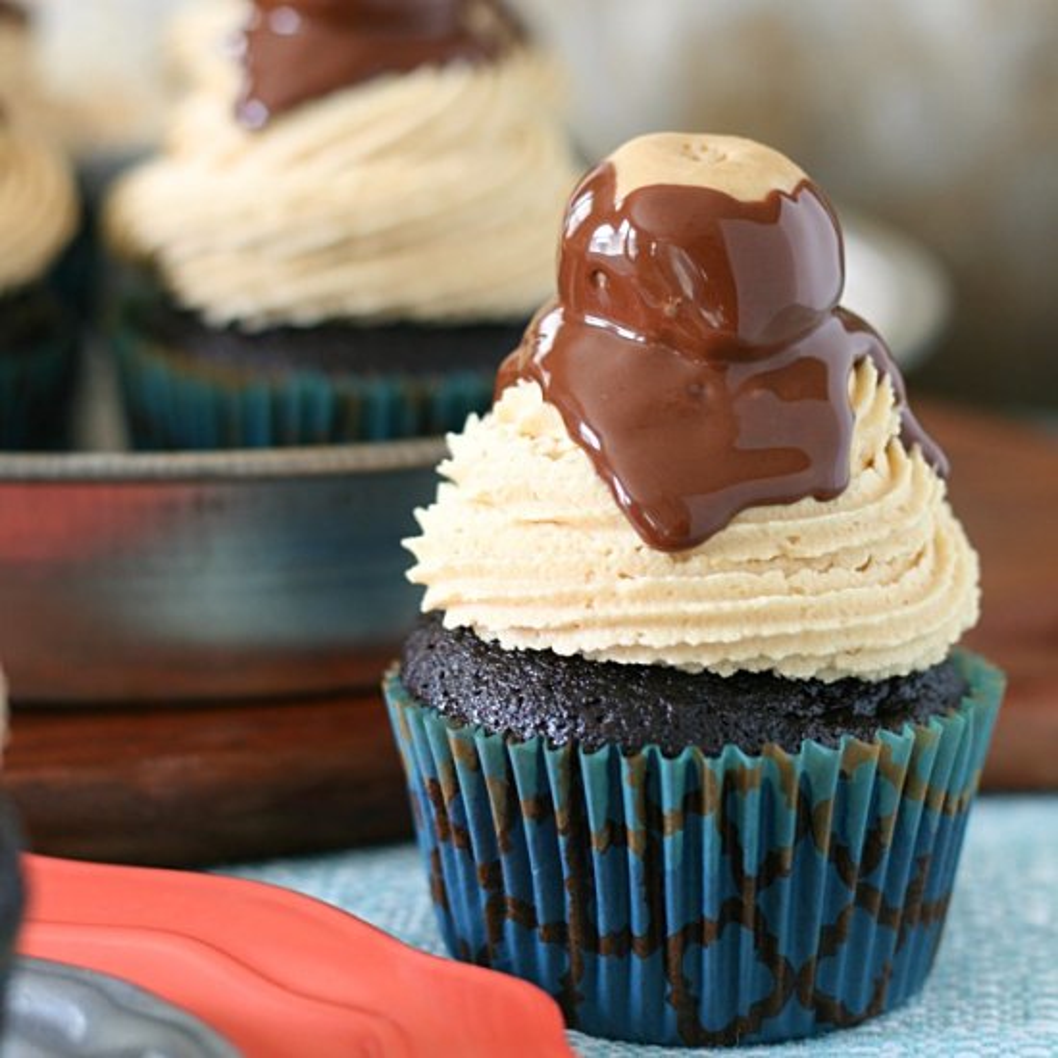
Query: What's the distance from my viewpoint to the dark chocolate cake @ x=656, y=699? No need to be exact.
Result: 37cm.
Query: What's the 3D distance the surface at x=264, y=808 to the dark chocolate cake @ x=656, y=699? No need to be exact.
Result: 8cm.
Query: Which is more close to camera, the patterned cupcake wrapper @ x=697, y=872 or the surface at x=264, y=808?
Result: The patterned cupcake wrapper @ x=697, y=872.
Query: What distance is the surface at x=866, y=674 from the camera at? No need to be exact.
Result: 37cm.
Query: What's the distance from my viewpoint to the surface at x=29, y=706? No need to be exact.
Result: 45cm.
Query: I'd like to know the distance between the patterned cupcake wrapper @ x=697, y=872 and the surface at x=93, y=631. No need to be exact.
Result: 11cm.
